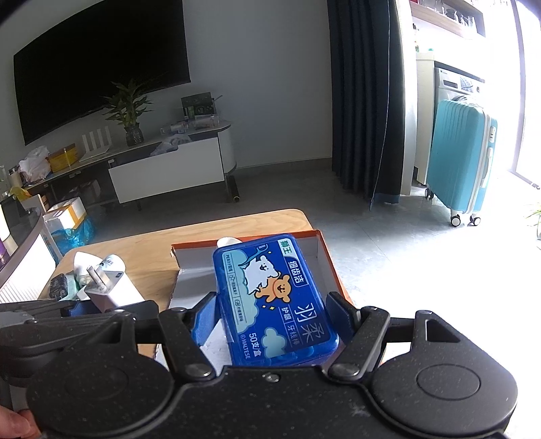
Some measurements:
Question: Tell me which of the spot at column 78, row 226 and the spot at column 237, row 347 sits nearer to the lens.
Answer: spot at column 237, row 347

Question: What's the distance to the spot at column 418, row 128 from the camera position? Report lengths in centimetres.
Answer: 122.4

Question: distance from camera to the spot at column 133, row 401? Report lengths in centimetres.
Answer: 4.0

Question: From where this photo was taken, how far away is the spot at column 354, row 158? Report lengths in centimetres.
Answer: 122.4

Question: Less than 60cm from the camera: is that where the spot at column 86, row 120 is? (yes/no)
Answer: no

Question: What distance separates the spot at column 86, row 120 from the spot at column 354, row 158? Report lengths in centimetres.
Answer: 160.9

